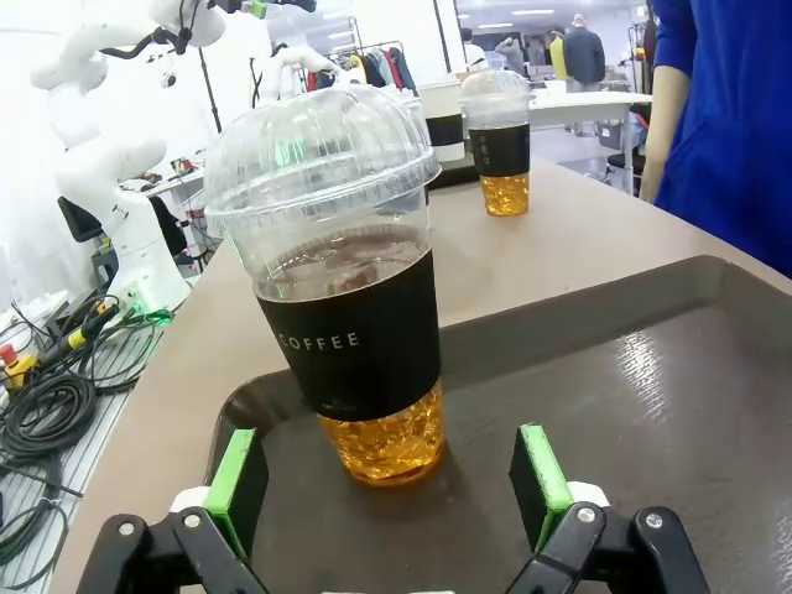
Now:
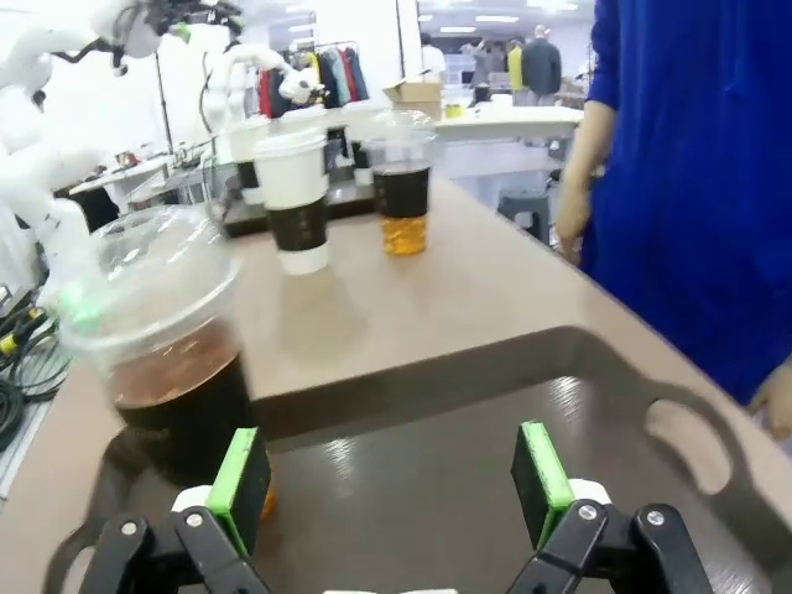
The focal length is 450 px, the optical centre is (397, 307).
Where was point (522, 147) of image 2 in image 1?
[573, 137]
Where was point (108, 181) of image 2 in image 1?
[165, 188]
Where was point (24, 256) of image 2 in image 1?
[81, 270]
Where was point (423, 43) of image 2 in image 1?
[464, 41]
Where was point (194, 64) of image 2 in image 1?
[242, 71]
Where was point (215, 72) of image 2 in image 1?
[265, 75]
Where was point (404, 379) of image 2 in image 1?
[556, 309]
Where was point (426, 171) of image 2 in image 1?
[527, 126]
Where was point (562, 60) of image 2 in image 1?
[603, 47]
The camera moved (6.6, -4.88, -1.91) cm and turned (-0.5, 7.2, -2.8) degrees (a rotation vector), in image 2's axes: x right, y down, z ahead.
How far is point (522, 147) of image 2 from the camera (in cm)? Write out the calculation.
Match in image 1: (573, 137)
Lens distortion: too large to triangulate
Depth by eye ~ 524.3 cm
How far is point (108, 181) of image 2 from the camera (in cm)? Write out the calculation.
Match in image 1: (165, 188)
Lens distortion: too large to triangulate
Depth by eye ~ 199.6 cm
